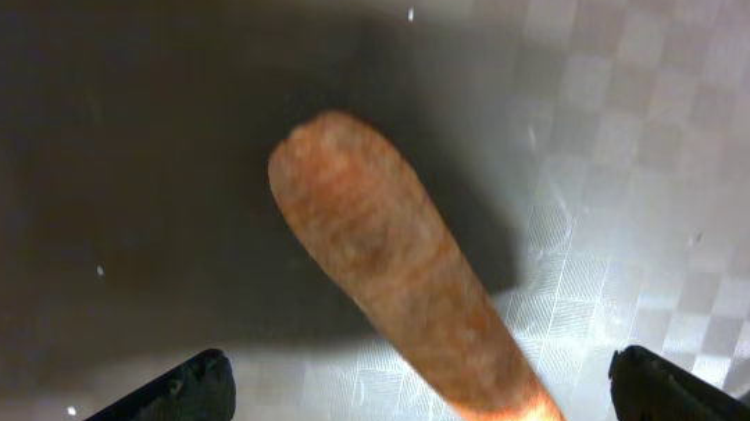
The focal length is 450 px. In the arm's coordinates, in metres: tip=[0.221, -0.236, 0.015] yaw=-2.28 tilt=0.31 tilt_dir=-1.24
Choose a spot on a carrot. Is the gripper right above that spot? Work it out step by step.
Carrot: at (363, 217)
Going straight down, the gripper lands at: (415, 371)
Error right in the picture ≈ -0.010 m
Error up in the picture ≈ 0.035 m
Picture right, in the arm's axes = (cos(yaw), sin(yaw)) = (cos(-2.28), sin(-2.28)) = (-0.651, -0.759)
Picture up, in the arm's axes = (-sin(yaw), cos(yaw)) = (0.759, -0.651)
Move = error right × picture right + error up × picture up = -0.010 × (-0.651, -0.759) + 0.035 × (0.759, -0.651) = (0.033, -0.015) m
New position = tip + move = (0.221, -0.236) + (0.033, -0.015) = (0.254, -0.251) m
Distance to move = √(0.033² + (-0.015)²) = 0.036 m
Lined up (within 0.02 m)? 0.036 ≥ 0.02, so no
